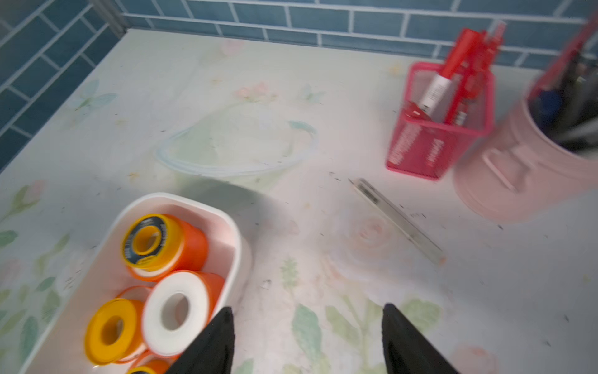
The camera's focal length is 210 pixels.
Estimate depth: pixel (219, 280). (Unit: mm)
247
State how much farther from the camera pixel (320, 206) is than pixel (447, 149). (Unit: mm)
55
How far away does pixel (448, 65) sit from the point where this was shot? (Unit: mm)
215
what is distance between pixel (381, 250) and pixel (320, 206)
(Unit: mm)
91
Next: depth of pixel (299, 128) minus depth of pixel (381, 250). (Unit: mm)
91
